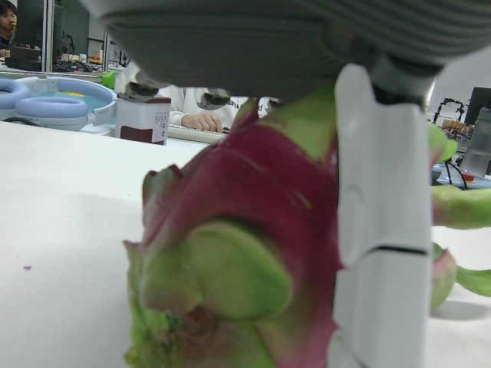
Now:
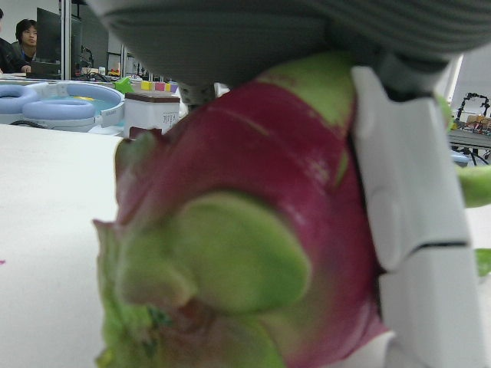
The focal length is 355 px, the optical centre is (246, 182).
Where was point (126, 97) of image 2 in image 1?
[119, 97]
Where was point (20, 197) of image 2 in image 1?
[30, 202]
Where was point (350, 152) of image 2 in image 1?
moved
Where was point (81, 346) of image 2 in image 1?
[113, 347]
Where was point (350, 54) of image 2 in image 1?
moved
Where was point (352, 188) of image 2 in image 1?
moved
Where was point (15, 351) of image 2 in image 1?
[57, 351]
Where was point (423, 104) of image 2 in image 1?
moved
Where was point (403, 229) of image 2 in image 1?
moved
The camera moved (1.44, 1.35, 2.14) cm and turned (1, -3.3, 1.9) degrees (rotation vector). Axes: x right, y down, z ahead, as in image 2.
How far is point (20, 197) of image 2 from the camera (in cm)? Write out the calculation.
Match in image 1: (30, 202)
Lens distortion: small
Corrected for the turn = (30, 202) rotated by (-1, 3.3, -1.9) degrees = (58, 214)
Shift in x = 58 − 20 = 38 px
Pixels from centre = 58 − 246 = -188 px
Depth = (focal length × move right − pixels from centre × move ahead) ÷ shift = (355 × 1.44 − (-188) × 2.14) ÷ 38 = (511.2 − (-402.32)) ÷ 38 = 913.52 ÷ 38 = 24.0 cm
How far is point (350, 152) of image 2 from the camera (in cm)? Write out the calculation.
Match in image 1: it moved, so can't triangulate
Depth ≈ 7.6 cm
